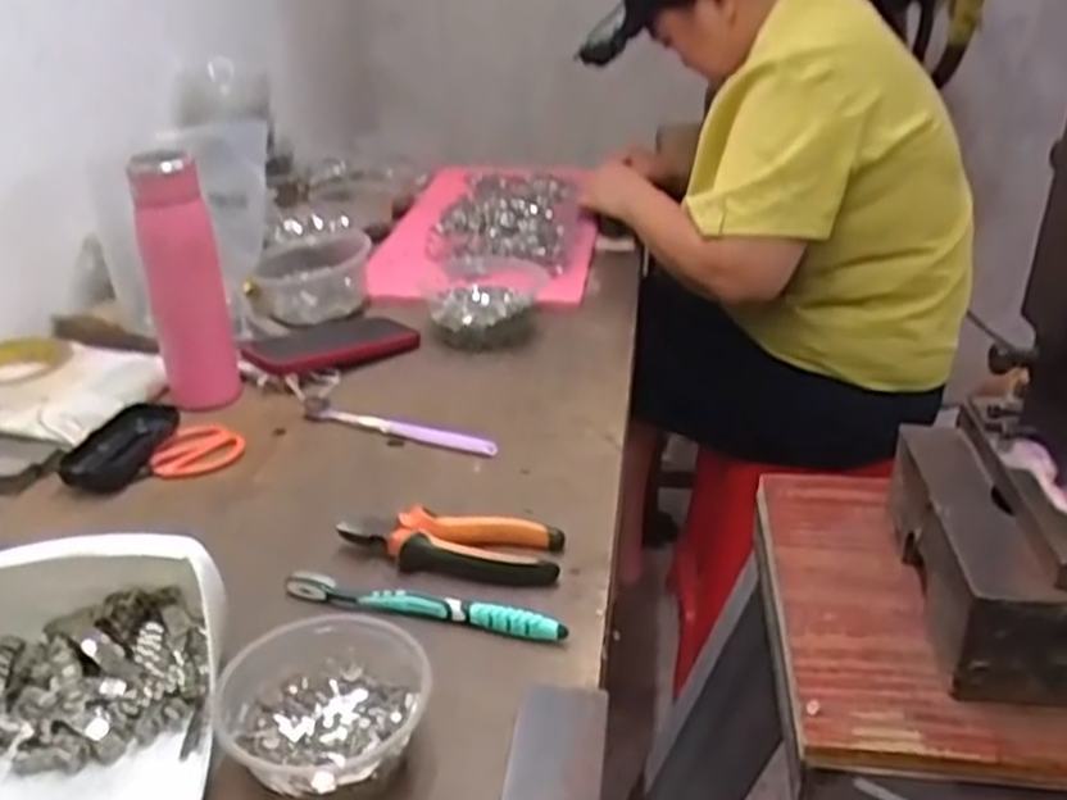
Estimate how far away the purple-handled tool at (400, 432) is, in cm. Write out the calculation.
Edge pixels: (305, 410), (497, 450)
Physical size across the line of sight ≈ 16.8 cm
Apparent size = √((497 - 305)² + (450 - 410)²) = 196 px
Focal length ≈ 950 px
Distance from the camera = focal length · physical size / apparent size = 950 · 16.8 / 196 = 81.4 cm
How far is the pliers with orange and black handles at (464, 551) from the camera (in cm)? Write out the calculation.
Edge pixels: (338, 524), (560, 551)
Physical size across the line of sight ≈ 15.4 cm
Apparent size = √((560 - 338)² + (551 - 524)²) = 224 px
Distance from the camera = focal length · physical size / apparent size = 950 · 15.4 / 224 = 65.3 cm
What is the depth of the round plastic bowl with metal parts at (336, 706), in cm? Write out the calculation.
Edge pixels: (211, 701), (428, 701)
Physical size across the line of sight ≈ 11.3 cm
Apparent size = 428 - 211 = 217 px
Distance from the camera = focal length · physical size / apparent size = 950 · 11.3 / 217 = 49.5 cm
